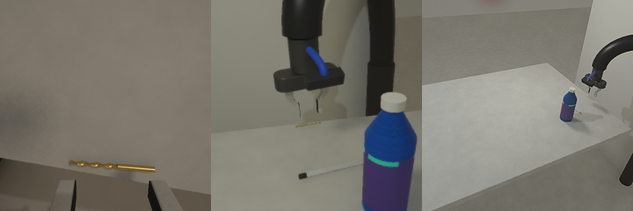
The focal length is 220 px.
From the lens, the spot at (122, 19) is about 126 millimeters away.
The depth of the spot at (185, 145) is 153 millimeters.
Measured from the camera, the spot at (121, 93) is 140 millimeters away.
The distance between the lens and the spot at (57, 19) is 125 millimeters.
